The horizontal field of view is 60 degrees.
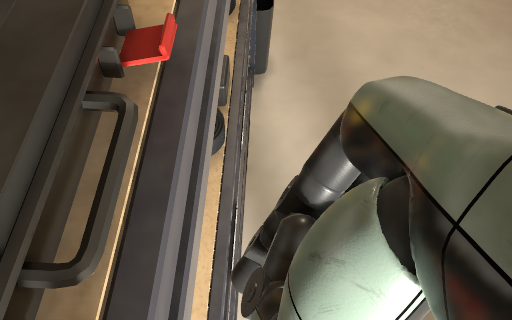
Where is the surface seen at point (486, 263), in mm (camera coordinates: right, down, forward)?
(32, 14, 61)

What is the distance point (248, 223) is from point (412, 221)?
1573 millimetres

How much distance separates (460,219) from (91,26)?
256 millimetres

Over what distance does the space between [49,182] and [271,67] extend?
77.58 inches

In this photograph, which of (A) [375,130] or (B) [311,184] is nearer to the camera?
(A) [375,130]

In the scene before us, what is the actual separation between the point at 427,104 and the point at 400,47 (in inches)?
90.54

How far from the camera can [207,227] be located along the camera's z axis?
33.97 inches

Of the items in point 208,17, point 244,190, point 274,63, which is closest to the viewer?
point 208,17

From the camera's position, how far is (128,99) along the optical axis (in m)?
0.260

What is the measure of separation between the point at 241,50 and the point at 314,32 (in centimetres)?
121.8

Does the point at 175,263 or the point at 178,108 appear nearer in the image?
the point at 175,263

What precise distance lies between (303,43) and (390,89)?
7.183 ft

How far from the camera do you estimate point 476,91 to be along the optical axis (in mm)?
2058

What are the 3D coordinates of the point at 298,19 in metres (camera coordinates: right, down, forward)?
(0.224, -0.741, 2.330)

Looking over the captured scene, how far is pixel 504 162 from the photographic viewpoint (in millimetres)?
68

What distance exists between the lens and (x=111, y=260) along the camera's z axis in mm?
236

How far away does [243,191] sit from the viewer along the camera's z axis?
160.9cm

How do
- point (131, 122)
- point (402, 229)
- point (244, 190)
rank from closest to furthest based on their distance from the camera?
point (402, 229)
point (131, 122)
point (244, 190)

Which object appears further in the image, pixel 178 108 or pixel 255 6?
pixel 255 6

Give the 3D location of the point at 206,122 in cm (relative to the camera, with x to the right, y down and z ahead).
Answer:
(-3.9, -3.0, 35.2)

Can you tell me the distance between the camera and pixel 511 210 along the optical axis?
6.2 cm

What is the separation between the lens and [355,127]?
120 millimetres

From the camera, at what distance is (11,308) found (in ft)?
0.638
